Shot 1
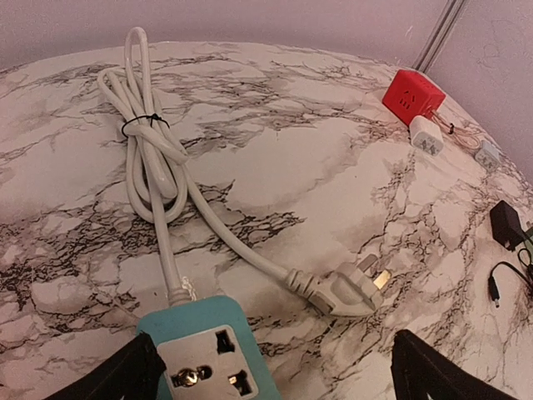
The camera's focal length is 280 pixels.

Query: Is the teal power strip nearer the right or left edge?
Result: Left.
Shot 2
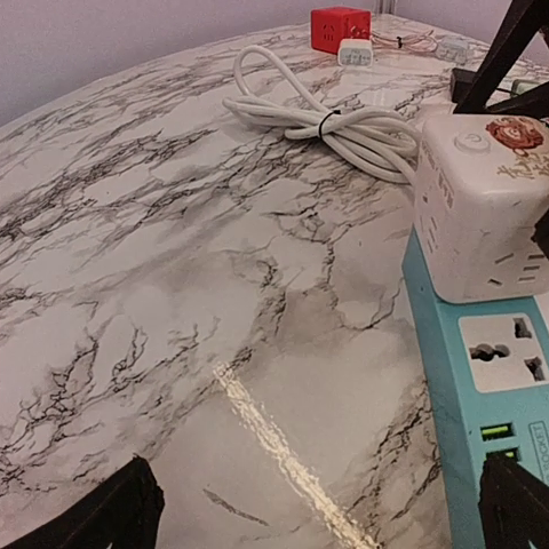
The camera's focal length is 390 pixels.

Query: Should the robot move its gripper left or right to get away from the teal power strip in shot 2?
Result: Left.
